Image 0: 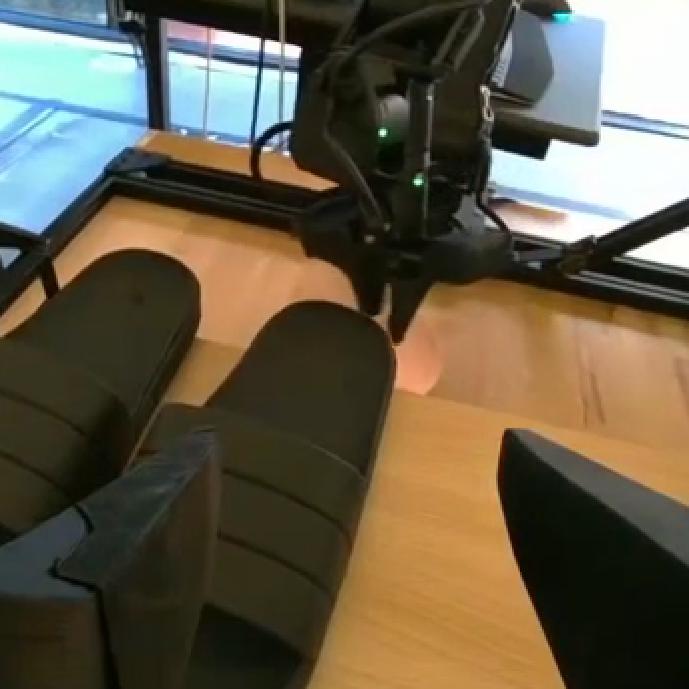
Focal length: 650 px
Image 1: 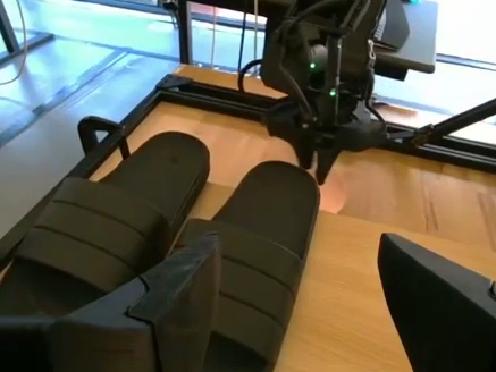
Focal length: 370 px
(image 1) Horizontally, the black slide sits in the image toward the left.
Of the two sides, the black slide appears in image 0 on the left.
